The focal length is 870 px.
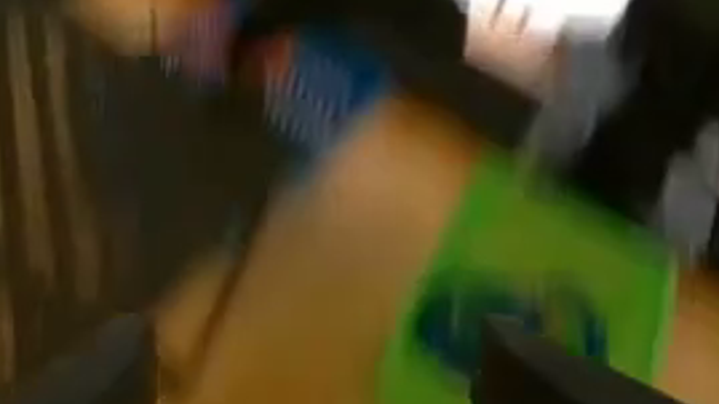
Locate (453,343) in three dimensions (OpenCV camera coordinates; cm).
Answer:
(4.3, 6.8, 42.9)

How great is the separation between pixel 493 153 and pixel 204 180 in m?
0.200

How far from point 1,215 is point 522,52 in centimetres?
41.2

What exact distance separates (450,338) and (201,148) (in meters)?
0.172

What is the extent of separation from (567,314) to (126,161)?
0.246 metres

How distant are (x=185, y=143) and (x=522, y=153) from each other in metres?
0.218

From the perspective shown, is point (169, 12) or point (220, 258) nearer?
point (220, 258)

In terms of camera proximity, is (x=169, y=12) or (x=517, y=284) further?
(x=169, y=12)

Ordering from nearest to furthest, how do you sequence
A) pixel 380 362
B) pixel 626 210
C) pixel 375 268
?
pixel 380 362
pixel 375 268
pixel 626 210

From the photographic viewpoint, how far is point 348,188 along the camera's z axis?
50.8cm

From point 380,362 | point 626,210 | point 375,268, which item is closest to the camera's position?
point 380,362

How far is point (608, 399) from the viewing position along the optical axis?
0.085m

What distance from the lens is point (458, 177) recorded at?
55.4 cm

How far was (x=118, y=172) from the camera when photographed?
17.65 inches

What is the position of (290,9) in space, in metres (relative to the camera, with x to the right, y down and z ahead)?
(-0.033, -0.087, 0.393)

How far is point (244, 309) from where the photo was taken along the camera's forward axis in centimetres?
41.9

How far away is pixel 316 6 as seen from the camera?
0.391m

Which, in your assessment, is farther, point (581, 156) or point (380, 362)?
point (581, 156)

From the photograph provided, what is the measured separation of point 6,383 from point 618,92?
39.4 cm

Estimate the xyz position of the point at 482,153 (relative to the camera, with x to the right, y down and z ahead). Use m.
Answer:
(0.076, -0.031, 0.575)

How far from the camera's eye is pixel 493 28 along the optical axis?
0.680m

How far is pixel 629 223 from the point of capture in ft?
1.786

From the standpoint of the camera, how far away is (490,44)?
0.659 meters
